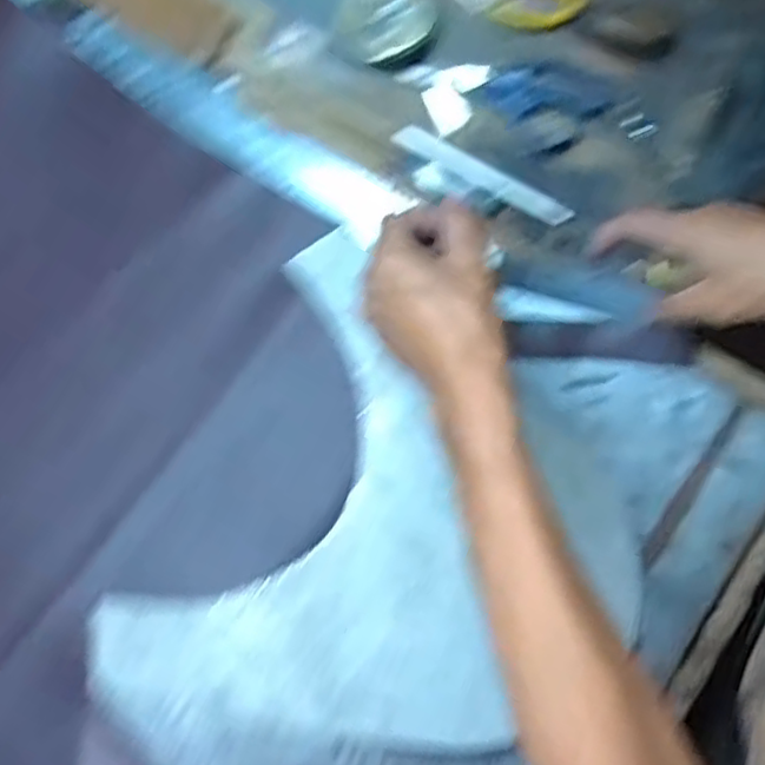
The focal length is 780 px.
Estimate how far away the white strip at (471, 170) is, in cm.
59.5
